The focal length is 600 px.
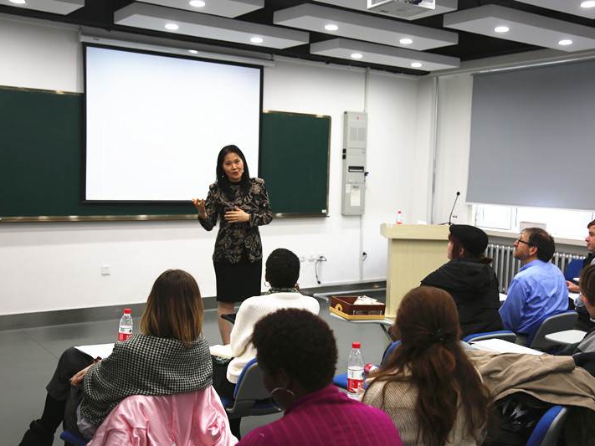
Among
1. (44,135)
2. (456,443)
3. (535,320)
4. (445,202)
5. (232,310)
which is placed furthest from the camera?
(445,202)

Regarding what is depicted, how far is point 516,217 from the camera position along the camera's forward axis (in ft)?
25.8

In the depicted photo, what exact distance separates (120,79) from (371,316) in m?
3.98

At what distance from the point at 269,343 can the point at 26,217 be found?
16.5ft

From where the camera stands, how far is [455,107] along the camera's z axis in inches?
328

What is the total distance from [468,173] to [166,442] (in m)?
6.68

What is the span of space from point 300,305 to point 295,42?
4064 mm

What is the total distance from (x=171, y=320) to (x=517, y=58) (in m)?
6.51

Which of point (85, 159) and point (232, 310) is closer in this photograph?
point (232, 310)

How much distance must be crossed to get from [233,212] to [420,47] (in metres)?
3.36

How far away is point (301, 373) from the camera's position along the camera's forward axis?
1440 mm

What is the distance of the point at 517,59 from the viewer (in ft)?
24.4

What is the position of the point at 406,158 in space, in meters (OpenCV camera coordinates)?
(1.57, -0.93, 8.71)

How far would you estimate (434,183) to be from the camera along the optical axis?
8.56 m

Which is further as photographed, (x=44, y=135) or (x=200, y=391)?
(x=44, y=135)

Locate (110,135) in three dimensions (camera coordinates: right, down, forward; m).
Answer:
(-1.93, -0.90, 6.17)

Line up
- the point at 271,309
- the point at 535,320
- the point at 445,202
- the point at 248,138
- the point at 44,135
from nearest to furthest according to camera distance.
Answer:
the point at 271,309 → the point at 535,320 → the point at 44,135 → the point at 248,138 → the point at 445,202

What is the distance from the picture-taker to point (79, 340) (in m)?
5.55

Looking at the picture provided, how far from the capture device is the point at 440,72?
829cm

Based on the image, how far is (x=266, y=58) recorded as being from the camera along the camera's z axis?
724 cm

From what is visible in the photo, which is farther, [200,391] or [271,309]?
[271,309]

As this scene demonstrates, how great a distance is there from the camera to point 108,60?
6.11m

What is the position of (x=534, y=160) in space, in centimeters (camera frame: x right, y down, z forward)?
(288, -76, 734)
